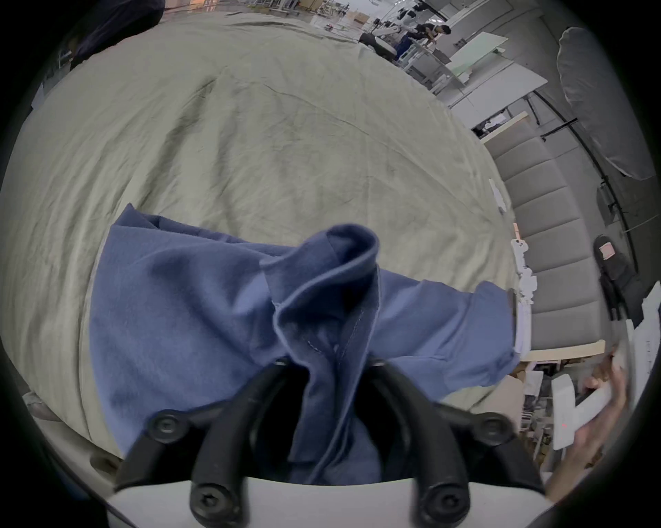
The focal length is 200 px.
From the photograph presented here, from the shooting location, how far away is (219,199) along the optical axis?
0.382 ft

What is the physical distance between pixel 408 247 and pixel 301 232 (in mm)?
116

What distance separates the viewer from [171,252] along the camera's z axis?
0.09 metres

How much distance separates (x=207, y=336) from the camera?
9.5 cm

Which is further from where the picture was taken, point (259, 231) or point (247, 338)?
point (259, 231)

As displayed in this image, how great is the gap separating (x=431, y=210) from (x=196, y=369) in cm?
29.3

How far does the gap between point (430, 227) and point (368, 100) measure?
0.23 m

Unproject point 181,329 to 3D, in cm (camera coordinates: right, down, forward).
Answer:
(-8.6, 3.8, 8.9)

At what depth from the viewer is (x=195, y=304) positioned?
0.312 feet

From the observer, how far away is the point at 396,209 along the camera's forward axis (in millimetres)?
197

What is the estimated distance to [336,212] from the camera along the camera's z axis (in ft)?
0.52

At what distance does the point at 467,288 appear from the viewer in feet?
0.80

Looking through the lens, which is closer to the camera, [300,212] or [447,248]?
[300,212]

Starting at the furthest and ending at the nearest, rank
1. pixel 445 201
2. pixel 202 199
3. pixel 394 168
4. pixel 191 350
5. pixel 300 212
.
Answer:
pixel 445 201, pixel 394 168, pixel 300 212, pixel 202 199, pixel 191 350

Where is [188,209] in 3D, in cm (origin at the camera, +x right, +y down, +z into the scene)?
(-9.5, -3.7, 10.5)

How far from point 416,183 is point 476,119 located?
2.92 metres

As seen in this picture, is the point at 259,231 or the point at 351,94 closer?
the point at 259,231

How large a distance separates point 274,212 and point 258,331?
0.266 ft

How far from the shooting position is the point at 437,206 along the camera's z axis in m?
0.25

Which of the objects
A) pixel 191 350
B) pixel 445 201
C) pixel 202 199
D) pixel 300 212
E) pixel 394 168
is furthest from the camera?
pixel 445 201

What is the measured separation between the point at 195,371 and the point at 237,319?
43 mm

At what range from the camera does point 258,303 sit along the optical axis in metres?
0.11

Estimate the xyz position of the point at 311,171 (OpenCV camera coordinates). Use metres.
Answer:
(-0.016, -0.080, 0.156)
